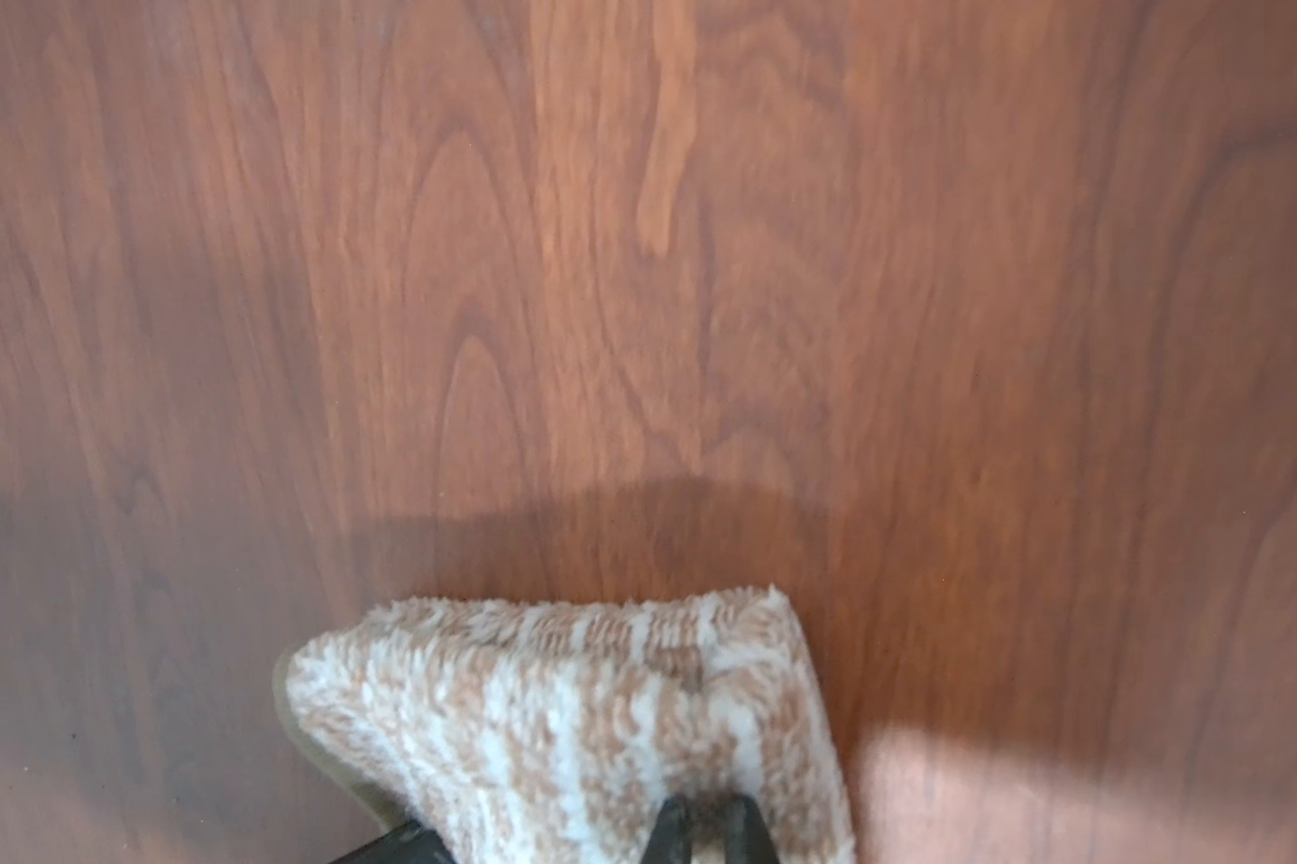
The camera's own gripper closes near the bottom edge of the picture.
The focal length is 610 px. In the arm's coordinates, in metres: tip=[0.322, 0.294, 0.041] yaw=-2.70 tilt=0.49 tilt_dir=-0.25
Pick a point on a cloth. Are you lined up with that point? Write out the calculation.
Cloth: pixel (524, 724)
Where the gripper would land: (779, 747)
Offset right in the picture ≈ -0.041 m
Offset up in the picture ≈ 0.008 m
Picture right, in the arm's axes = (cos(yaw), sin(yaw)) = (cos(-2.70), sin(-2.70)) = (-0.904, -0.427)
Picture up, in the arm's axes = (-sin(yaw), cos(yaw)) = (0.427, -0.904)
Move = offset right * picture right + offset up * picture up = -0.041 * (-0.904, -0.427) + 0.008 * (0.427, -0.904) = (0.040, 0.010) m
New position = tip + move = (0.322, 0.294) + (0.040, 0.010) = (0.362, 0.304) m
Length of the move = sqrt(0.040^2 + 0.010^2) = 0.041 m
Lined up (within 0.02 m)? 0.041 >= 0.02, so no
